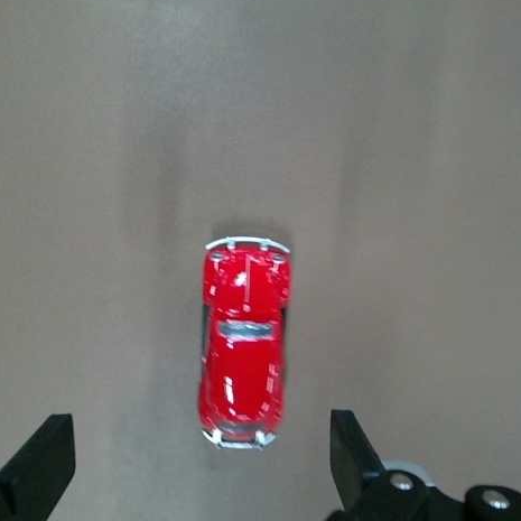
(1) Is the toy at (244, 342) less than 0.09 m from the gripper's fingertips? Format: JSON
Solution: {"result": true}
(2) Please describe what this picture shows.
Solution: The picture shows a red toy car viewed from above on a plain grey surface, with the black fingers of a gripper visible at the lower corners.
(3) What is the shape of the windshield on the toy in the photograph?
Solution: The windshield is roughly rectangular.
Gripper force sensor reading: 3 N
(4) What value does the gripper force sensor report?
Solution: The gripper force sensor reports 3 N.
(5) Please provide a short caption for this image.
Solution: Red toy car below a gripper
